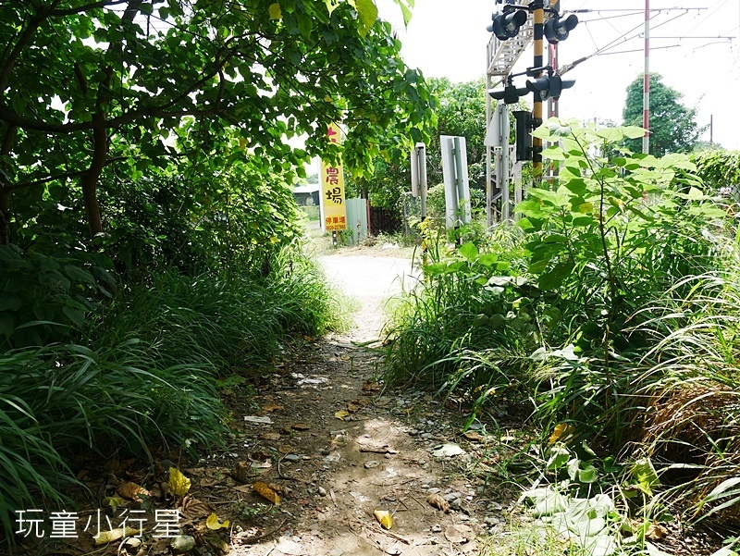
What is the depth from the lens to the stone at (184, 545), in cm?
253.6
